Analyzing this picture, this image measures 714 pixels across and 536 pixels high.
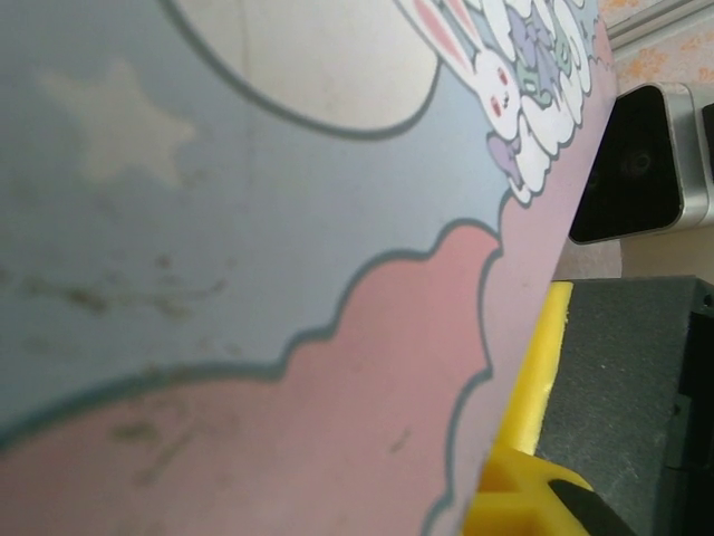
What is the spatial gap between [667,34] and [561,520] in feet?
2.751

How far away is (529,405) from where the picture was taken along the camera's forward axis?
0.076 m

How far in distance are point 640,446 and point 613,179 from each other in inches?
3.52

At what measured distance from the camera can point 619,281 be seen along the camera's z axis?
81mm

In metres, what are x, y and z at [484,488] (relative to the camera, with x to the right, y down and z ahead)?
(0.019, 0.032, 0.063)

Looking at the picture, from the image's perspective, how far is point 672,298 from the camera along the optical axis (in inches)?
3.29

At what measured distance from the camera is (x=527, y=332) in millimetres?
67

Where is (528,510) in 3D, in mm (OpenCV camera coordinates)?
(23, 32, 57)

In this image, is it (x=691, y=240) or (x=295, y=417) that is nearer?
(x=295, y=417)

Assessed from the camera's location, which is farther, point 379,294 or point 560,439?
point 560,439

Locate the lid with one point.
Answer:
[279, 279]

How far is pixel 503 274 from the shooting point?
0.208 feet

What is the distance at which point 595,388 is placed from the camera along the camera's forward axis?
0.077m

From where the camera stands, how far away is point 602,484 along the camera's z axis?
0.075 metres

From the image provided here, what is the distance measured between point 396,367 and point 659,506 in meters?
0.071

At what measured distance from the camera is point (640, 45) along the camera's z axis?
2.209ft

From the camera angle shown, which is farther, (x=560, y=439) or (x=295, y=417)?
(x=560, y=439)

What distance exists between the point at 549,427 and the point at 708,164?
94 mm
